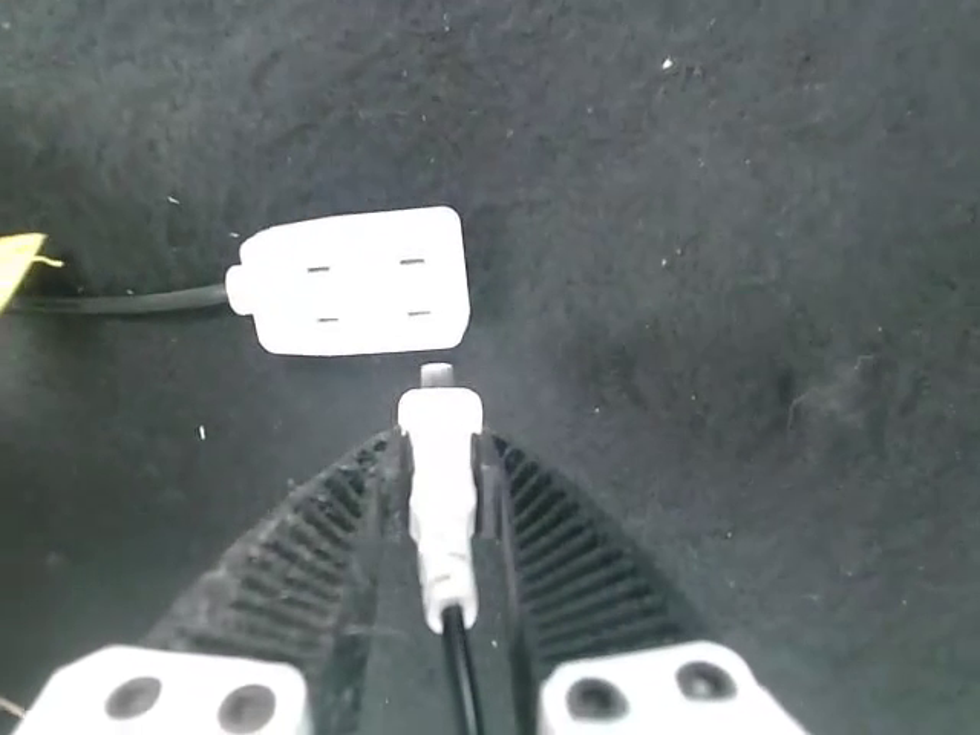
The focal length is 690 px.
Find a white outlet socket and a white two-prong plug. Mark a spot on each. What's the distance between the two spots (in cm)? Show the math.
White outlet socket: pixel (356, 282), depth: about 15.7 cm
White two-prong plug: pixel (440, 499), depth: about 12.2 cm
Gap across the image: about 4.7 cm
Depth gap = 15.7 - 12.2 = 3.5 cm
Total distance = sqrt(gap across the image^2 + depth gap^2) = sqrt(4.7^2 + 3.5^2) = 5.9 cm
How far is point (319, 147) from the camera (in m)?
0.16
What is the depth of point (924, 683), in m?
0.22
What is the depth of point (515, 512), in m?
0.11
